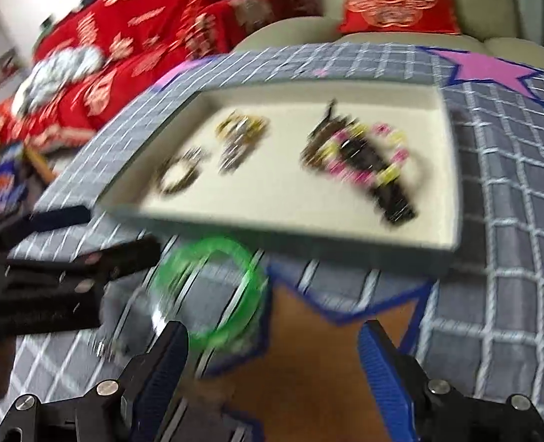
camera to pixel (131, 34) longer than camera to pixel (376, 363)?
1. Yes
2. No
1
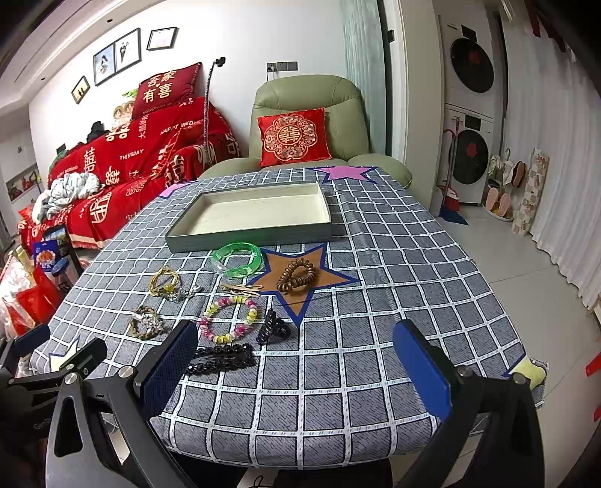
camera to pixel (336, 448) longer than camera to pixel (444, 327)?
1. Yes
2. No
2
